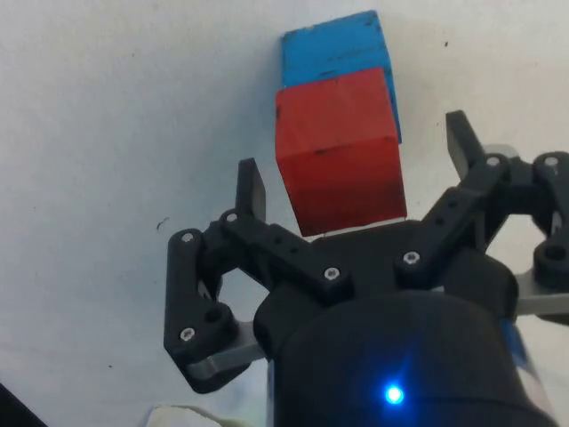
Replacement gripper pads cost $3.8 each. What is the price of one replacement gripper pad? Each replacement gripper pad costs $3.8.
For this image, is the red cube at (338, 152) less than 45 centimetres away from the camera? Reply YES or NO. YES
camera to the point at (84, 279) distance pls
Reply in plain English. 42.7 centimetres or so.
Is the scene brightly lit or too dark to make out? Brightly lit
What distance is the blue cube at (336, 50) from the camera at? Reply in plain English. I'd say 25.5 centimetres.
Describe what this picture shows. A black two-fingered robot gripper with a glowing blue light reaches toward a red block, with a blue block beside it, over a pale surface.
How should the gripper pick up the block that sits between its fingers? Close the fingers gently on opposite sides
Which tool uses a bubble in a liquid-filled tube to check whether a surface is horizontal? A spirit level
